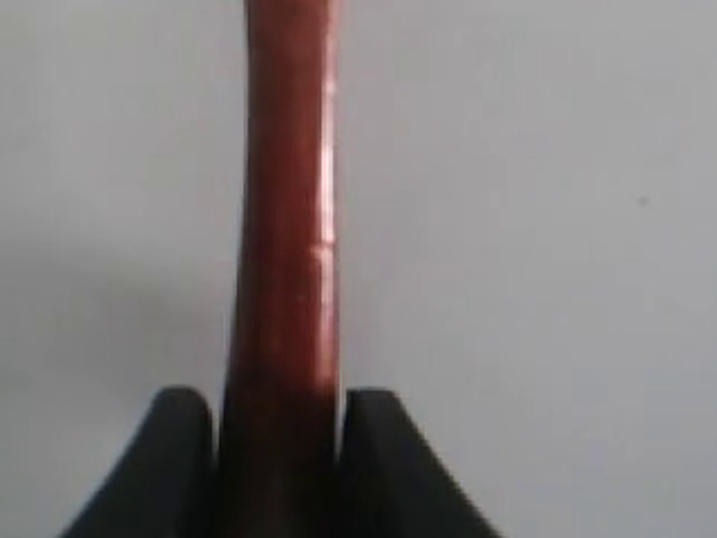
How far is point <389, 199> from where the picture was taken? (in cm)
Answer: 12.6 centimetres
How far would I have to move to get from point <224, 50> to point <322, 34> in a straight line? (in cm)
Answer: 2.3 centimetres
Compute the depth of point <606, 306> in camera coordinates. (in cm)
Answer: 13.3 centimetres
What is the direct line distance between point <606, 306> and point <389, 199>? (in cm)
Answer: 2.9 centimetres
Point <322, 34> is how far from the camera? (in cm)
Answer: 9.8 centimetres
If I drew a straight line from point <673, 157> to point <470, 246>, how long would it be? (in cm)
Answer: 2.4 centimetres
Please report the distance between the lens and point <673, 157>. (in cm)
Answer: 12.5 centimetres
From the camera, how far is point <470, 246>? (in cm)
Answer: 12.9 centimetres
